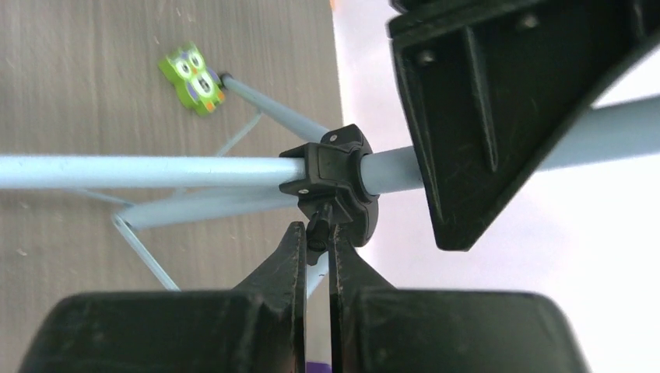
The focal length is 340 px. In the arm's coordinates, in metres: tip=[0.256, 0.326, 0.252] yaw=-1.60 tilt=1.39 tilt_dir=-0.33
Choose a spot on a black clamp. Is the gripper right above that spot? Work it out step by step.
Black clamp: at (335, 201)
Where the gripper would land: (319, 231)
Error right in the picture ≈ 0.000 m
Error up in the picture ≈ 0.012 m
Picture right, in the arm's axes = (cos(yaw), sin(yaw)) = (cos(-1.60), sin(-1.60)) = (-0.029, -1.000)
Picture up, in the arm's axes = (-sin(yaw), cos(yaw)) = (1.000, -0.029)
Move = error right × picture right + error up × picture up = 0.000 × (-0.029, -1.000) + 0.012 × (1.000, -0.029) = (0.012, 0.000) m
Target = tip + move = (0.256, 0.326) + (0.012, 0.000) = (0.268, 0.326) m
Distance to move = √(0.012² + 0.000²) = 0.012 m
Lined up (within 0.02 m)? 0.012 < 0.02, so yes
